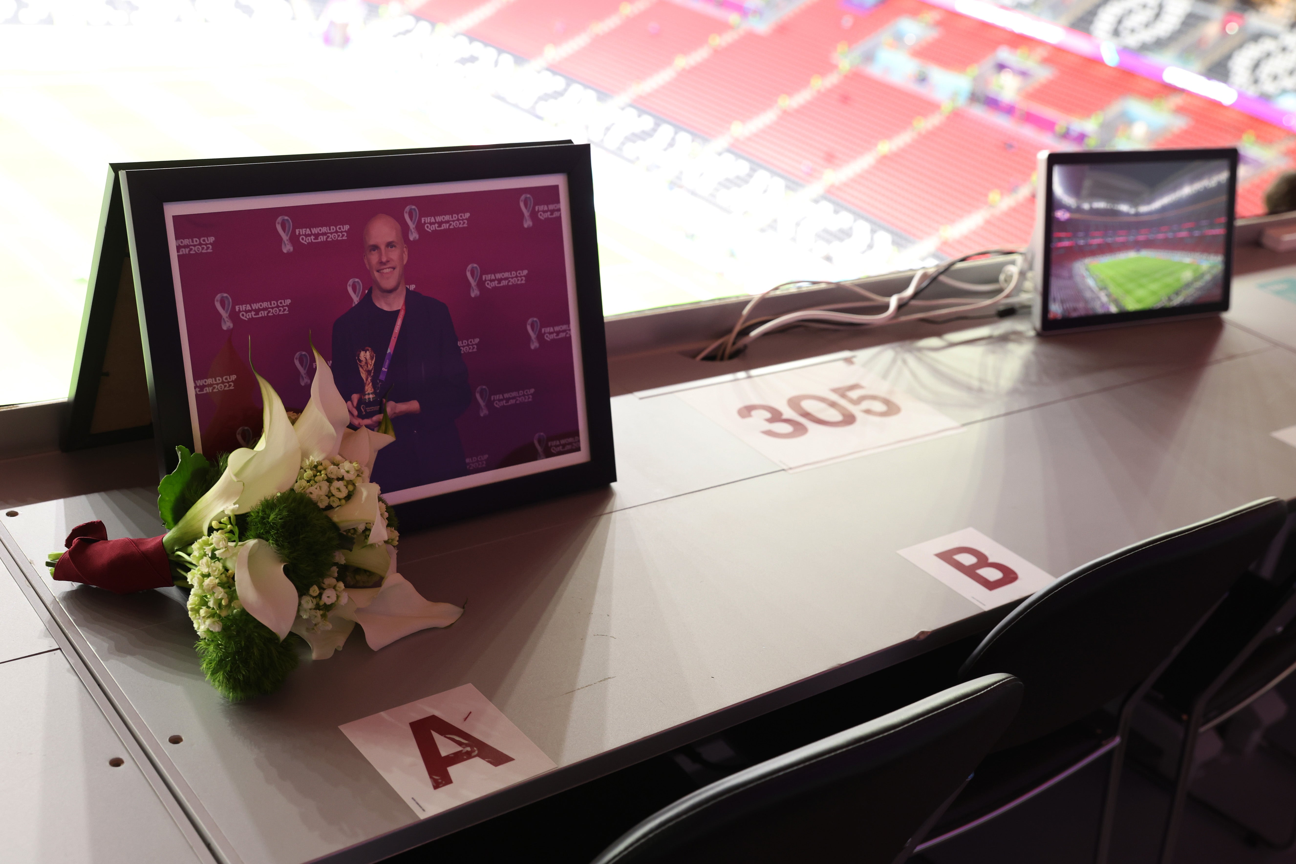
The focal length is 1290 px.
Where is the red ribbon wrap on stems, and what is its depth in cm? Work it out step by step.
Location: (113, 561)
Edge pixels: (64, 553), (170, 570)
Size in pixels = √((170 − 64)² + (570 − 553)²) = 107 px
Actual size ≈ 10.1 cm
Depth = focal length × actual size ÷ size in pixels = 1290 × 10.1 ÷ 107 = 121.8 cm
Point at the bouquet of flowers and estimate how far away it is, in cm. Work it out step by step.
Location: (271, 548)
Edge pixels: (53, 575), (395, 525)
Size in pixels = √((395 − 53)² + (575 − 525)²) = 346 px
Actual size ≈ 30.8 cm
Depth = focal length × actual size ÷ size in pixels = 1290 × 30.8 ÷ 346 = 114.8 cm
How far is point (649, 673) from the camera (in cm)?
120.4
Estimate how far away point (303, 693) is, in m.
1.15
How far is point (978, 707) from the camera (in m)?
1.04
